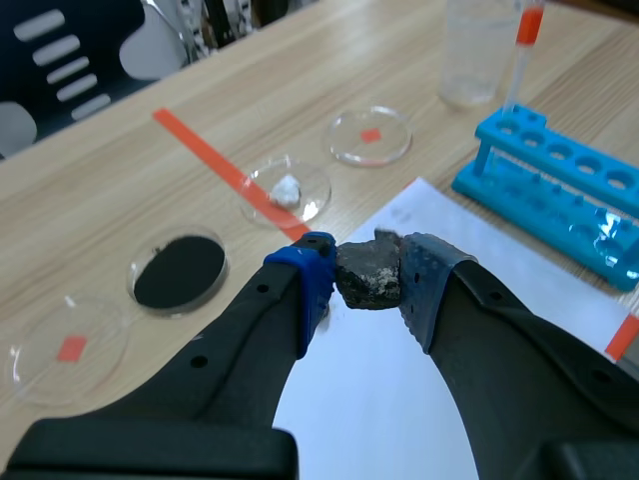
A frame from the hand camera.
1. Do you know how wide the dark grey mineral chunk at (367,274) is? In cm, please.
2.3 centimetres
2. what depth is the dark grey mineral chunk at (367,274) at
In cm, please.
14.2 centimetres
